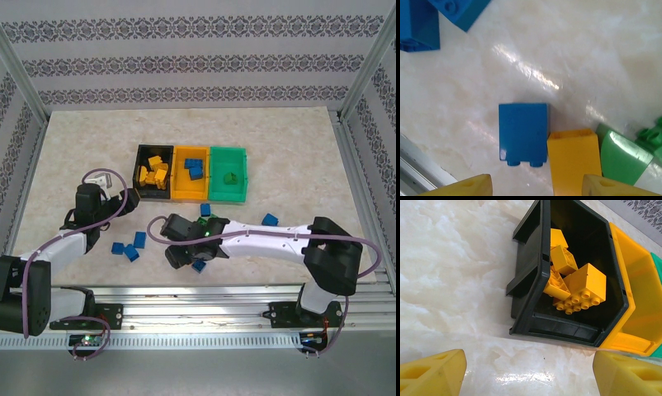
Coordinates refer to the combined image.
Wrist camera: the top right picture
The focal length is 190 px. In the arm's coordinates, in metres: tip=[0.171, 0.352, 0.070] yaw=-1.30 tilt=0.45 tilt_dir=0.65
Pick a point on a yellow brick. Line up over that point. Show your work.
Yellow brick: at (572, 163)
Going straight down, the gripper lands at: (545, 165)
Gap right in the image ~ 0.018 m
Gap up in the image ~ 0.001 m
Image right, in the arm's axes = (cos(yaw), sin(yaw)) = (cos(-1.30), sin(-1.30)) = (0.267, -0.964)
Image up, in the arm's axes = (-sin(yaw), cos(yaw)) = (0.964, 0.267)
Move = gap right * image right + gap up * image up = 0.018 * (0.267, -0.964) + 0.001 * (0.964, 0.267) = (0.006, -0.017) m
New position = tip + move = (0.171, 0.352) + (0.006, -0.017) = (0.177, 0.335) m
Length of the move = sqrt(0.006**2 + (-0.017)**2) = 0.018 m
Already lined up (within 0.02 m)? 0.018 < 0.02, so yes
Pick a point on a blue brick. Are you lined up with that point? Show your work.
Blue brick: at (524, 139)
Going straight down, the gripper lands at: (545, 165)
Gap right in the image ~ -0.014 m
Gap up in the image ~ 0.015 m
Image right, in the arm's axes = (cos(yaw), sin(yaw)) = (cos(-1.30), sin(-1.30)) = (0.267, -0.964)
Image up, in the arm's axes = (-sin(yaw), cos(yaw)) = (0.964, 0.267)
Move = gap right * image right + gap up * image up = -0.014 * (0.267, -0.964) + 0.015 * (0.964, 0.267) = (0.011, 0.018) m
New position = tip + move = (0.171, 0.352) + (0.011, 0.018) = (0.182, 0.370) m
Length of the move = sqrt(0.011**2 + 0.018**2) = 0.021 m
Lined up (within 0.02 m)? 0.021 >= 0.02, so no
